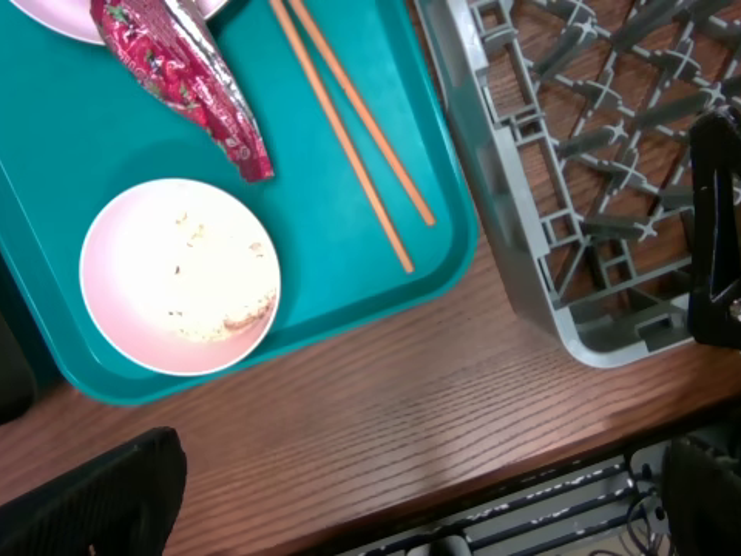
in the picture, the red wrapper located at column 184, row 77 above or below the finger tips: above
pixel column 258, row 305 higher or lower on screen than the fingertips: higher
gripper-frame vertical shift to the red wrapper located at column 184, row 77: 5.0 cm up
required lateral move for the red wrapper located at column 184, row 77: left
